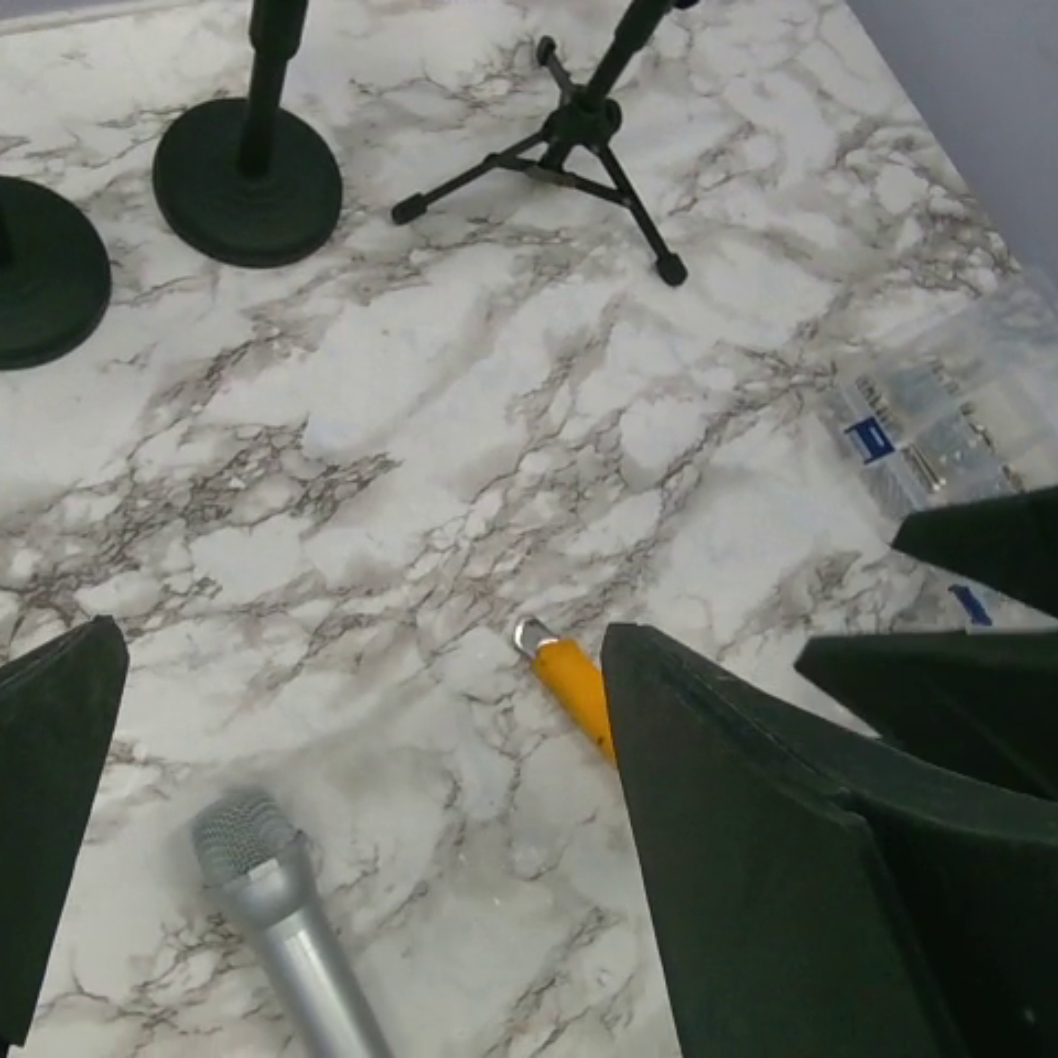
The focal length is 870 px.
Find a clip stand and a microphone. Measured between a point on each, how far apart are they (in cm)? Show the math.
Clip stand: pixel (245, 175), depth ≈ 49.3 cm
Microphone: pixel (250, 849), depth ≈ 36.6 cm
Difference across the image ≈ 34.2 cm
Depth difference = 49.3 - 36.6 = 12.7 cm
Total distance = √(difference across the image² + depth difference²) = √(34.2² + 12.7²) = 36.5 cm
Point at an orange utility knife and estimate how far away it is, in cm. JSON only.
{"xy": [563, 666], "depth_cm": 45.9}
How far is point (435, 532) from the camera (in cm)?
48.0
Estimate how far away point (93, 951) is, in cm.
38.0
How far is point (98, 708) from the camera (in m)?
0.139
